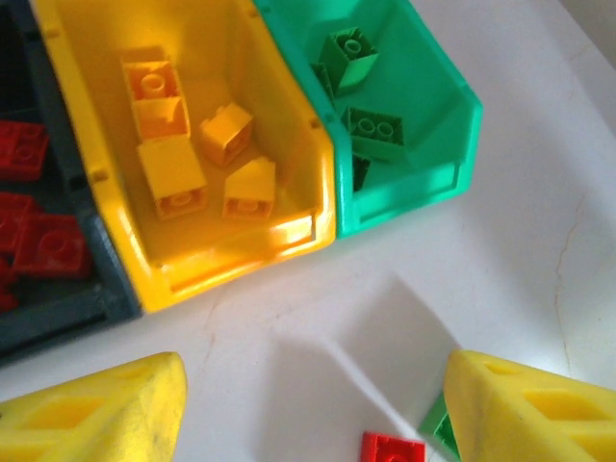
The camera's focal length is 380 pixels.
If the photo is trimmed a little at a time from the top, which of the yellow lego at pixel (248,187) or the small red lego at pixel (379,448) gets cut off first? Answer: the yellow lego
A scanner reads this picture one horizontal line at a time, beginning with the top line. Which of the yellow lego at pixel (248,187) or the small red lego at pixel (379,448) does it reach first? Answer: the yellow lego
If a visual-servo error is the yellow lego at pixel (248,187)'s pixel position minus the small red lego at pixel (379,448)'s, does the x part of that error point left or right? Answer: left
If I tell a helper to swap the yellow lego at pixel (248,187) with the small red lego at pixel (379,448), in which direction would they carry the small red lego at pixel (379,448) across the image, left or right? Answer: left
